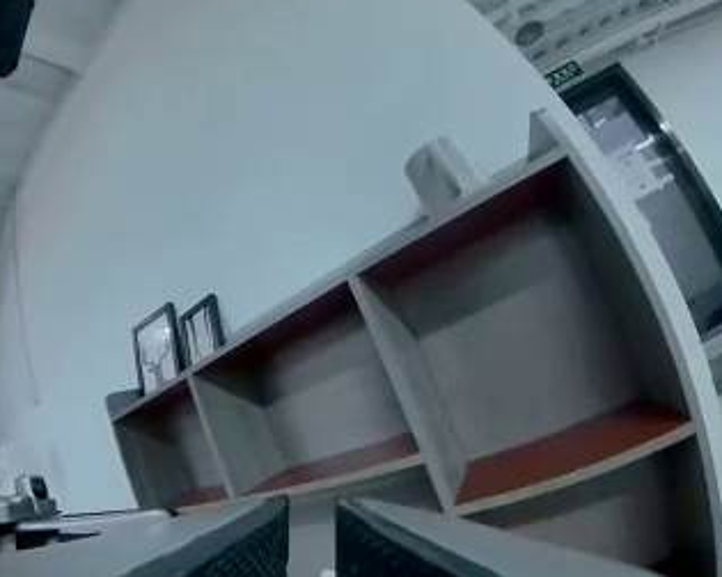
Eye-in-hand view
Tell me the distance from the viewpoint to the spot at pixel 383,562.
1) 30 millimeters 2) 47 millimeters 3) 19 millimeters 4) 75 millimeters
4)
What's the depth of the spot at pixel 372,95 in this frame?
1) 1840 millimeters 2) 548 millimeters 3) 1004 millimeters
2)
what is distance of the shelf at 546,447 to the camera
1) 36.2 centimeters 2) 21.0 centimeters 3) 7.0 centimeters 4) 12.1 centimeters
1)
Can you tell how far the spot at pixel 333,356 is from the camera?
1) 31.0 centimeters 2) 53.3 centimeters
2)
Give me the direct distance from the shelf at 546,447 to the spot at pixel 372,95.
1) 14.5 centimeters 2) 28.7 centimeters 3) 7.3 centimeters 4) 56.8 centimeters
4)
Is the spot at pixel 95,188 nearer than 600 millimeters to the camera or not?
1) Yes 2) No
2)
